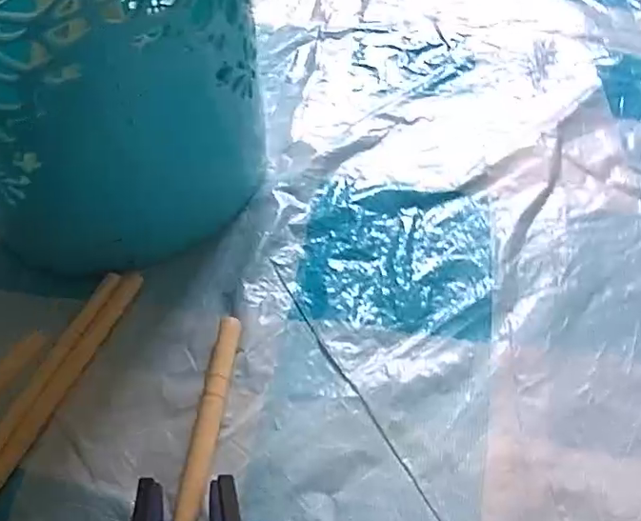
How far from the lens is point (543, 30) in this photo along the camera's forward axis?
25.6 cm

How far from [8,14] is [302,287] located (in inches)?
4.05

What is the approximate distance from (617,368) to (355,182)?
0.098m

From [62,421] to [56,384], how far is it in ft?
0.037

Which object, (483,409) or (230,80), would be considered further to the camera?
(230,80)

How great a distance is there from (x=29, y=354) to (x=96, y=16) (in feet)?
0.320

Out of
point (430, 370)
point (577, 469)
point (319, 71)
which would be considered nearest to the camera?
point (577, 469)

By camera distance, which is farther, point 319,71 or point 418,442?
point 319,71

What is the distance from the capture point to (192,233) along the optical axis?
0.570ft

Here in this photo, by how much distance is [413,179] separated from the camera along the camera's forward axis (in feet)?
0.623

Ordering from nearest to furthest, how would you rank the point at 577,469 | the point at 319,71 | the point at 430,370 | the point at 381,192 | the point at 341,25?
the point at 577,469, the point at 430,370, the point at 381,192, the point at 319,71, the point at 341,25

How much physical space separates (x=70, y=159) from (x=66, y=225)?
2.5cm

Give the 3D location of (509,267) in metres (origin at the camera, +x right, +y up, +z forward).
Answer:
(0.055, 0.000, 0.163)

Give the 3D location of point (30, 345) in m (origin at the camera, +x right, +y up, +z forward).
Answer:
(-0.084, -0.023, 0.154)

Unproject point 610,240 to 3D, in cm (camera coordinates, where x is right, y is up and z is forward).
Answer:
(9.1, 0.9, 16.8)

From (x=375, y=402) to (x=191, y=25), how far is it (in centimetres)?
10.0

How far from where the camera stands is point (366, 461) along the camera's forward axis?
0.416 feet

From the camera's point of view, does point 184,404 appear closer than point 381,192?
Yes

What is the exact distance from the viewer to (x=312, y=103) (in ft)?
0.731

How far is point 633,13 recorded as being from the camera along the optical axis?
272 mm

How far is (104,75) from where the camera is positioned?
0.405 ft

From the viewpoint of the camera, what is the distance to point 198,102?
0.483 feet

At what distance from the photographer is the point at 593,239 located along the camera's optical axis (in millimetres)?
168
